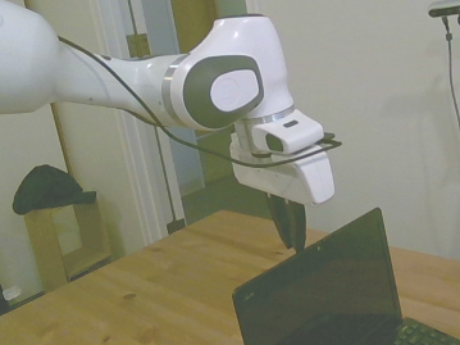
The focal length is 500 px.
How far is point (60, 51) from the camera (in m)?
0.492
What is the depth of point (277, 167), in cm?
69.8
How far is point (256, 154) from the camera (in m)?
0.700
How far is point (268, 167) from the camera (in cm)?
71.7
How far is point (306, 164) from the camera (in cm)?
63.9
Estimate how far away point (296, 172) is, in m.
0.666
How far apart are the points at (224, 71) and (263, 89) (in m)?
0.066
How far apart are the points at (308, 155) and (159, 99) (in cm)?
19.6
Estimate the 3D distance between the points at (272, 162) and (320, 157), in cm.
8.4
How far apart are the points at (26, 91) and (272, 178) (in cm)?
34.7
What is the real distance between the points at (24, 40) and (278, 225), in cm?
43.8
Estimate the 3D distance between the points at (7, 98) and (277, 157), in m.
0.322
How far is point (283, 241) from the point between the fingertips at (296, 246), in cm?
2.1
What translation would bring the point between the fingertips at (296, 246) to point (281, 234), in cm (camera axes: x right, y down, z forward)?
-2.3, -2.0, -0.1
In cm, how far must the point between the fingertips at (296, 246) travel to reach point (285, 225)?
3.8
